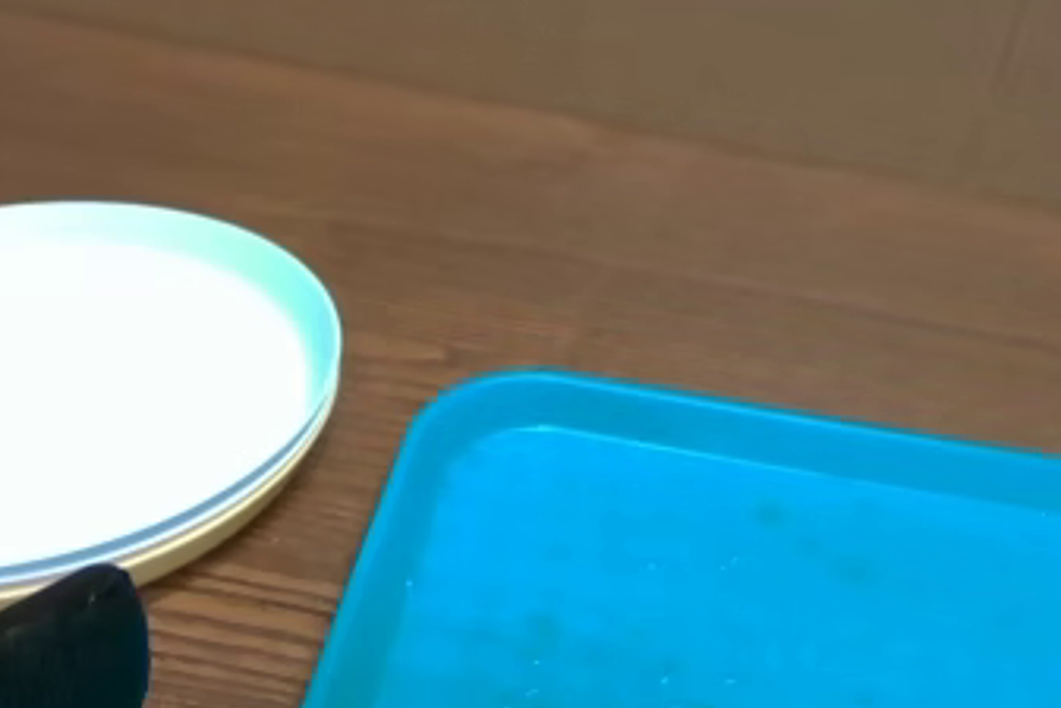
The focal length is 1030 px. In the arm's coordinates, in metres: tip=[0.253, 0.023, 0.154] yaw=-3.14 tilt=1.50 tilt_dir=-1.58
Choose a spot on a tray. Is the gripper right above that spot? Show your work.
Tray: at (895, 605)
Where the gripper would land: below the image
Error right in the image ≈ 0.111 m
Error up in the image ≈ 0.159 m
Image right, in the arm's axes = (cos(yaw), sin(yaw)) = (cos(-3.14), sin(-3.14)) = (-1.000, -0.002)
Image up, in the arm's axes = (-sin(yaw), cos(yaw)) = (0.002, -1.000)
Move = error right * image right + error up * image up = 0.111 * (-1.000, -0.002) + 0.159 * (0.002, -1.000) = (-0.111, -0.159) m
Target = tip + move = (0.253, 0.023) + (-0.111, -0.159) = (0.142, -0.136) m
Length of the move = sqrt((-0.111)^2 + (-0.159)^2) = 0.194 m
Lined up (within 0.02 m)? 0.194 >= 0.02, so no
